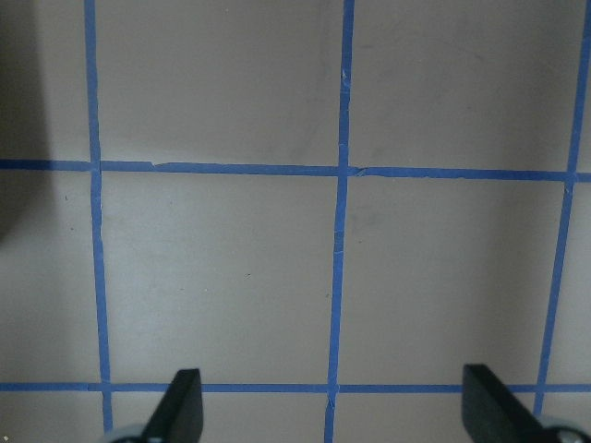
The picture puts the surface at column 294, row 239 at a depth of 0.44 m.
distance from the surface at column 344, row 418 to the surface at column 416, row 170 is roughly 0.29 m
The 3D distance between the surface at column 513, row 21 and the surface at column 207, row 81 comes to 0.30 m.
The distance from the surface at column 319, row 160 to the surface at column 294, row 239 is 0.09 m.
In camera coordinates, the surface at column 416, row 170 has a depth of 0.44 m.
